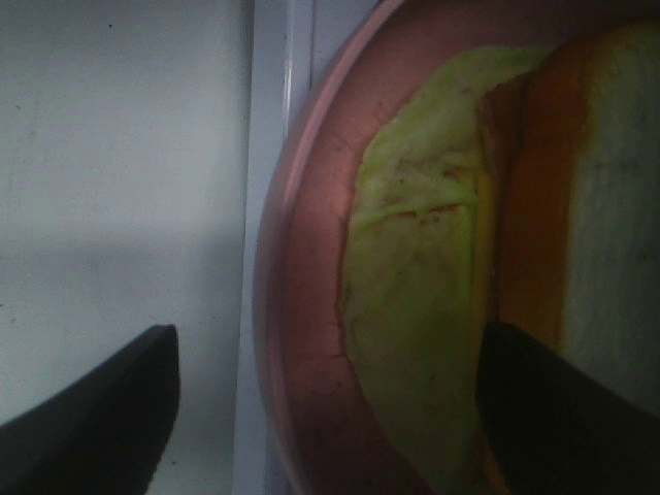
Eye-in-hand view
Q1. Find the round pink plate and give the pixel.
A1. column 310, row 341

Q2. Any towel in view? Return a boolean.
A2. false

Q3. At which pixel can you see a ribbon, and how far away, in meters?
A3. This photo doesn't show any ribbon.

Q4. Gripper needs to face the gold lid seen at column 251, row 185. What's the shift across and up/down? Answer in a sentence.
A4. I don't see a gold lid.

